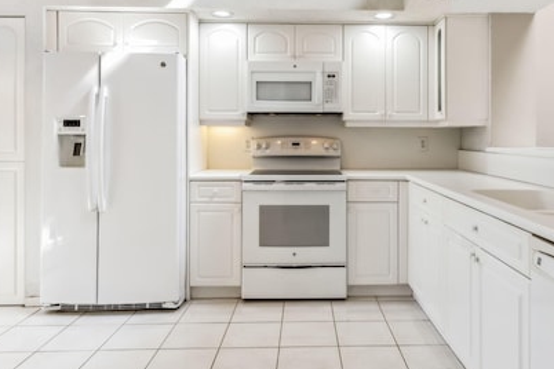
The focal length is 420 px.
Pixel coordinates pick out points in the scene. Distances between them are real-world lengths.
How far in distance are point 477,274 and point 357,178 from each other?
1.38 m

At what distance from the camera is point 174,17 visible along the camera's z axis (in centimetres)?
306

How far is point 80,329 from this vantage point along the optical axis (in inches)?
113

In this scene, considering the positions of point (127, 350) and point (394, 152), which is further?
point (394, 152)

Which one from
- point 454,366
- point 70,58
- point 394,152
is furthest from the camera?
point 394,152

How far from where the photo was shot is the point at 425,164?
364 centimetres

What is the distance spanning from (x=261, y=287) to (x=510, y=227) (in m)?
2.01

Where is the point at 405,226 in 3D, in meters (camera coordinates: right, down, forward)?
(0.96, 0.31, 3.13)

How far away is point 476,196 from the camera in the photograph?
1951 mm

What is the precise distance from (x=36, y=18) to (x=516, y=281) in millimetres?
3369

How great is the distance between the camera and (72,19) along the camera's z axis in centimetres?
308

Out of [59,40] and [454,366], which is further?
[59,40]

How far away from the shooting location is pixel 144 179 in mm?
2959

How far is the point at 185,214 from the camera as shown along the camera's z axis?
10.4ft

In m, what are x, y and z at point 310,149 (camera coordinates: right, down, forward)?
(0.29, -0.31, 3.57)

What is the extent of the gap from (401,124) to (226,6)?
164cm

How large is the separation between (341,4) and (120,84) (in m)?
1.65

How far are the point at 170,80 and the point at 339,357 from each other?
2021 mm

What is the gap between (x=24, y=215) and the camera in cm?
319

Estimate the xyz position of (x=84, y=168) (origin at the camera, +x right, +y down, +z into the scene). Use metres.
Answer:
(-1.27, -0.12, 2.94)

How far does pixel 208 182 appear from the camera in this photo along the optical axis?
3.20m

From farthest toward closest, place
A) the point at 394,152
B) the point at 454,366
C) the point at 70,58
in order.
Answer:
the point at 394,152
the point at 70,58
the point at 454,366
